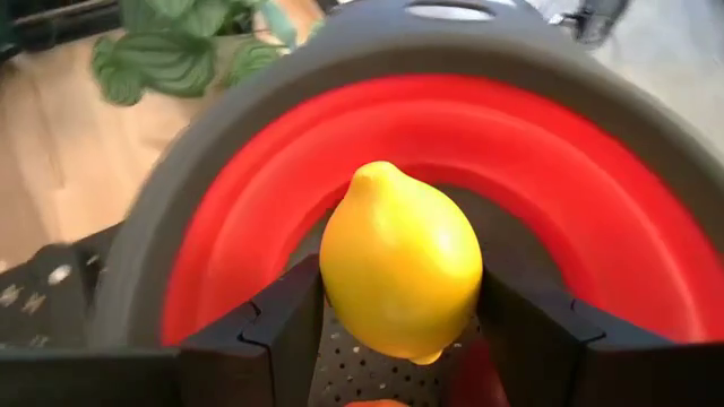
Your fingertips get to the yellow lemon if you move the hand 3 millimeters to the left, 14 millimeters up and 21 millimeters back.
